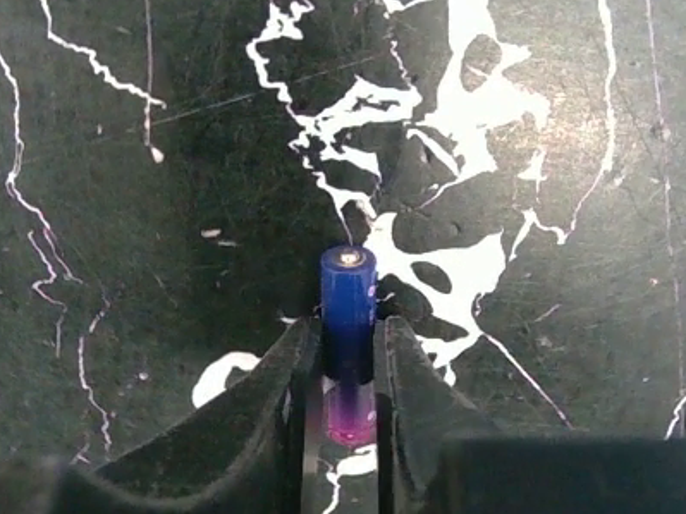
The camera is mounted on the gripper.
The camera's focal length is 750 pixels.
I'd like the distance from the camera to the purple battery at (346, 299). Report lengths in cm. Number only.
13.8
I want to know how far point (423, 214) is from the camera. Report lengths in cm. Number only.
13.8
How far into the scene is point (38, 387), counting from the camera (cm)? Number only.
16.1
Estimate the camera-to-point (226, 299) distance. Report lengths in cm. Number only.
14.9
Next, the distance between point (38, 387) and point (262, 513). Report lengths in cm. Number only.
10.1
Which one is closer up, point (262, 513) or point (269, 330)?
point (262, 513)
